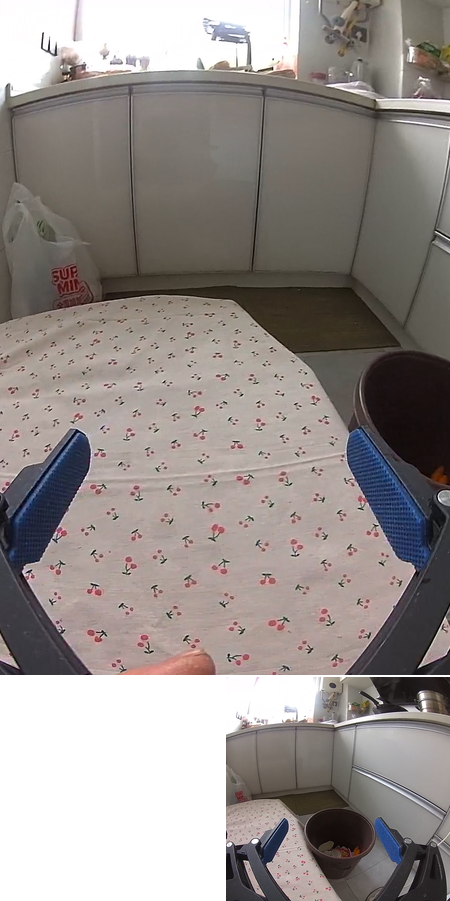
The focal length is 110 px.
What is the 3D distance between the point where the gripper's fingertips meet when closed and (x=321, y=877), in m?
0.211

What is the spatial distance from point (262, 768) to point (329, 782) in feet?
2.505

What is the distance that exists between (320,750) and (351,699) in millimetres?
955

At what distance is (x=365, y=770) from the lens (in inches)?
26.92

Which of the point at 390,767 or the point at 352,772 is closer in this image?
the point at 390,767

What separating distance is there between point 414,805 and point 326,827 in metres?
0.422

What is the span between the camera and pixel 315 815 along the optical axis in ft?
1.351

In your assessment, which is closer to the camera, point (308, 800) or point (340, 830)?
point (340, 830)

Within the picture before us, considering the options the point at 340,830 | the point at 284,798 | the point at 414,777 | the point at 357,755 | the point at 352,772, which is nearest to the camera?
the point at 414,777

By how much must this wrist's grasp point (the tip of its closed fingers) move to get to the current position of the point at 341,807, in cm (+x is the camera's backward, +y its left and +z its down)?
(-85.3, -4.1, 13.7)

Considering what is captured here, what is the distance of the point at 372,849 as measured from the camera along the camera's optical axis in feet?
1.846

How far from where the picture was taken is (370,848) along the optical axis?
278mm

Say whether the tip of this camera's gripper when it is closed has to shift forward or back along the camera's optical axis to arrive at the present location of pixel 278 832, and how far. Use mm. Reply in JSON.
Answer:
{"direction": "back", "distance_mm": 51}

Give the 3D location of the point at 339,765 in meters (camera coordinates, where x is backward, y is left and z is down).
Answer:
(-1.005, -0.018, -0.224)

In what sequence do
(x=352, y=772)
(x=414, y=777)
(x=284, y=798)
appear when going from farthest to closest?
1. (x=284, y=798)
2. (x=352, y=772)
3. (x=414, y=777)

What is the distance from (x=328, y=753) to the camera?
1.080 m

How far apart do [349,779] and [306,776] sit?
471mm

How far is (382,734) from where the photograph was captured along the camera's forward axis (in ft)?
1.650

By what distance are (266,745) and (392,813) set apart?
1123 mm

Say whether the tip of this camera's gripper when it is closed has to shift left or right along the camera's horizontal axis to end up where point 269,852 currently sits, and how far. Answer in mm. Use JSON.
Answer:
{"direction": "left", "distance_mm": 46}

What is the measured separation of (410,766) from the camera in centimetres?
39.0

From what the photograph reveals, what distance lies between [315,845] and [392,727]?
27.86 inches

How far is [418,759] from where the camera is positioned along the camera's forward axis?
345 mm

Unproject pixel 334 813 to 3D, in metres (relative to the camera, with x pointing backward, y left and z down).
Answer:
(-0.462, 0.015, 0.106)

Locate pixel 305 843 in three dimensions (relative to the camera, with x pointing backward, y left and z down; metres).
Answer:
(-0.307, 0.105, 0.181)

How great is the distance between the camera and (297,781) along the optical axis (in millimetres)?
1053
